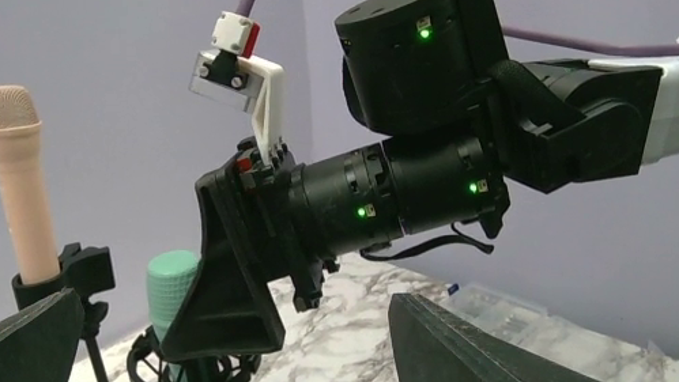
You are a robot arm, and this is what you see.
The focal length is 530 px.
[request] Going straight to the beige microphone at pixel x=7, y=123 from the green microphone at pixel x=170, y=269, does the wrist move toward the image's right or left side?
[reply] left
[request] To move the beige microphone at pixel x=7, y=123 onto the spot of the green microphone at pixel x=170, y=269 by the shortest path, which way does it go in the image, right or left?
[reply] right
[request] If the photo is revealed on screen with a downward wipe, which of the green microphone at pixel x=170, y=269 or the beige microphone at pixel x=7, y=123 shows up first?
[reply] the beige microphone
